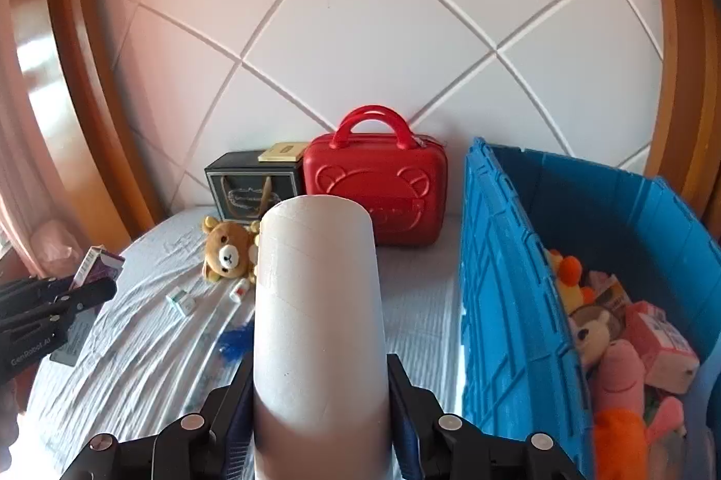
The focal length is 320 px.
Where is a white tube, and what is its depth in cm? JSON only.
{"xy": [321, 378], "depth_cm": 8.5}
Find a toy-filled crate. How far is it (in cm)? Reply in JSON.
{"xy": [527, 201], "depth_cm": 43.6}
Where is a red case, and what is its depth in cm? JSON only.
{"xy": [395, 173], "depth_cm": 57.4}
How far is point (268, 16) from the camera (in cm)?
54.3
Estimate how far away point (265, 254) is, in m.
0.11
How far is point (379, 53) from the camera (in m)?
0.56
